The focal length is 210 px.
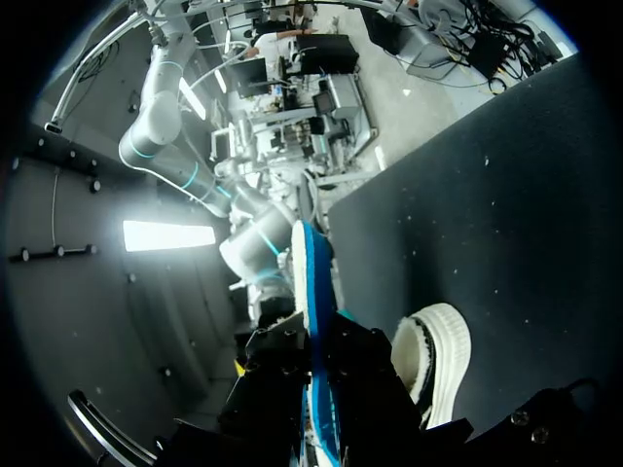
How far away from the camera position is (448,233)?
0.16 m

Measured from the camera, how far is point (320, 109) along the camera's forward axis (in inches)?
63.16

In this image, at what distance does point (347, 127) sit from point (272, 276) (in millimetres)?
2074

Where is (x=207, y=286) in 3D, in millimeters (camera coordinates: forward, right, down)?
(3703, -2224, 963)

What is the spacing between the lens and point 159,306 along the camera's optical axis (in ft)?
7.16

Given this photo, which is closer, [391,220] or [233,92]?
[391,220]

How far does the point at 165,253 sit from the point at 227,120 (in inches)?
148.15

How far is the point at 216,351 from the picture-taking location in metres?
3.38

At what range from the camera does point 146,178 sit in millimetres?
2101

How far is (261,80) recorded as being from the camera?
1.58m

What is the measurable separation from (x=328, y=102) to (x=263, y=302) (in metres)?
1.85

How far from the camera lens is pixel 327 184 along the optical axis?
54.65 inches

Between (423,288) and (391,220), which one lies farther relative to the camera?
(391,220)

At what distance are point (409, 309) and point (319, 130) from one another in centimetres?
236.0

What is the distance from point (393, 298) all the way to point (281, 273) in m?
0.23

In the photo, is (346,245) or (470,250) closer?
(470,250)

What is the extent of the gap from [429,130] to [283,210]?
3.516 feet

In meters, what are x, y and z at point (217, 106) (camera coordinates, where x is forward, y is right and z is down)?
(3.800, -2.413, -3.224)

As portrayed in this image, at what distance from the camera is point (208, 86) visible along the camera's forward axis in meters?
3.44

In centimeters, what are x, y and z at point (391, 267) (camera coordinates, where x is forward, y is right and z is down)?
(29.9, 11.4, 4.2)

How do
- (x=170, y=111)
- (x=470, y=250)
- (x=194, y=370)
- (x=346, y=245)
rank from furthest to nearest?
(x=194, y=370)
(x=346, y=245)
(x=170, y=111)
(x=470, y=250)

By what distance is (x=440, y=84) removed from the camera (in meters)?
0.69

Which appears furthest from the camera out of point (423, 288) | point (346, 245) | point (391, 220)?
point (346, 245)
